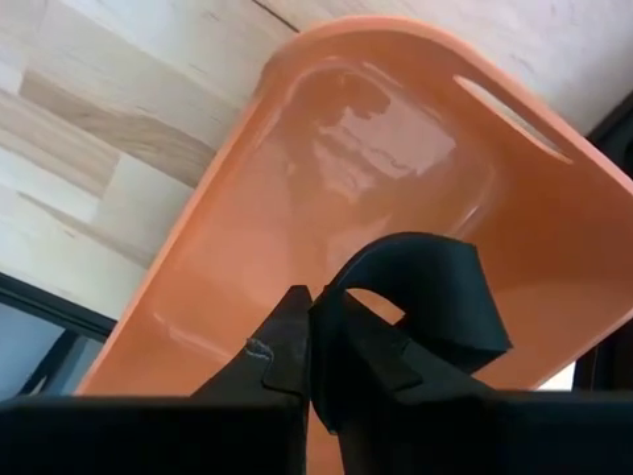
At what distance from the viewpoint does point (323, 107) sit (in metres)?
0.19

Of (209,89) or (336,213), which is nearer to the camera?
(209,89)

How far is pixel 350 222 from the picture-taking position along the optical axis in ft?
0.72

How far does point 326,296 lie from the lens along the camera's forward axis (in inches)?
3.85

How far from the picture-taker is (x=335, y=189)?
0.21 metres

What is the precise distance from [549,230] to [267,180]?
125mm

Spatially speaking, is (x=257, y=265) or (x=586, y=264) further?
(x=257, y=265)

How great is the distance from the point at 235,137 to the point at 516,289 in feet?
0.46

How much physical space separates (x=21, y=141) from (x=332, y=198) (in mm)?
147

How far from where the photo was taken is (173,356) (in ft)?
0.77

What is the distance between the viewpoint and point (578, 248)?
17.3 cm

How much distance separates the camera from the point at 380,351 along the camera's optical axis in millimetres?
72

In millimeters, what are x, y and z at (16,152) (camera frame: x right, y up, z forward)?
(-139, 40, 186)

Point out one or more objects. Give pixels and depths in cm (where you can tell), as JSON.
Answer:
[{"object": "orange basket", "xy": [483, 172], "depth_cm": 20.9}, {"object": "black rubber band", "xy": [423, 285]}]

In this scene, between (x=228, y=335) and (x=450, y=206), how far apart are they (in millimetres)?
143

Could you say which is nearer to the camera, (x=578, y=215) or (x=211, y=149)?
(x=578, y=215)

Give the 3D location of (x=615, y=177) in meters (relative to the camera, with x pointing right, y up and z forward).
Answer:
(0.088, 0.018, 0.134)

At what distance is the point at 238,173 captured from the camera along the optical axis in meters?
0.20
